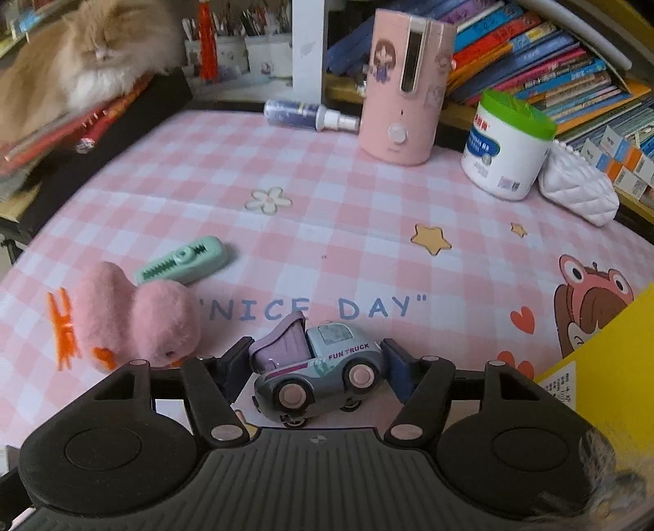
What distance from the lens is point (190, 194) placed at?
0.261 m

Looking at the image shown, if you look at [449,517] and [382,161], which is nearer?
[449,517]

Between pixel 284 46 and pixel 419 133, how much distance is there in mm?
338

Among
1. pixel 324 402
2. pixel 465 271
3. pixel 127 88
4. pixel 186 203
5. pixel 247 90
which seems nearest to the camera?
pixel 324 402

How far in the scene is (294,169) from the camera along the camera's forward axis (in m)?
0.288

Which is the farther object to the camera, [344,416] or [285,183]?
[285,183]

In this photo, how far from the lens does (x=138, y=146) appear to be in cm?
33.0

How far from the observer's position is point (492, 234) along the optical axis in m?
0.243

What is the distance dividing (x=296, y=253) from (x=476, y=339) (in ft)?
0.456

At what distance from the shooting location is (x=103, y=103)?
291 millimetres

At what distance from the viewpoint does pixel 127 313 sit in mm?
133

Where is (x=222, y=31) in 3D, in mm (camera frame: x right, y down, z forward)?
(-183, -475, 446)

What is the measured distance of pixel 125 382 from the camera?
0.069 meters

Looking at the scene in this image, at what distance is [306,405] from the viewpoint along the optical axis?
4.04 inches

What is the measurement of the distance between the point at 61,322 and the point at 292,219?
0.597 feet

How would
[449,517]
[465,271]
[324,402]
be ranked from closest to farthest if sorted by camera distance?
[449,517]
[324,402]
[465,271]

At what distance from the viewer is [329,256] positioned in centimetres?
21.8

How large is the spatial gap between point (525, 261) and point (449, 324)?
0.374 feet

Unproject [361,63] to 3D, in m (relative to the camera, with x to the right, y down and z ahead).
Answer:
(0.065, -0.293, 0.357)

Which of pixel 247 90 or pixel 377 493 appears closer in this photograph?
pixel 377 493

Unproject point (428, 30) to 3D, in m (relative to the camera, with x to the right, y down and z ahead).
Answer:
(0.096, -0.206, 0.187)

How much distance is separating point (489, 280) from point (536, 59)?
0.353 metres

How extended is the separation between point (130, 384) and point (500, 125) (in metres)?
0.327
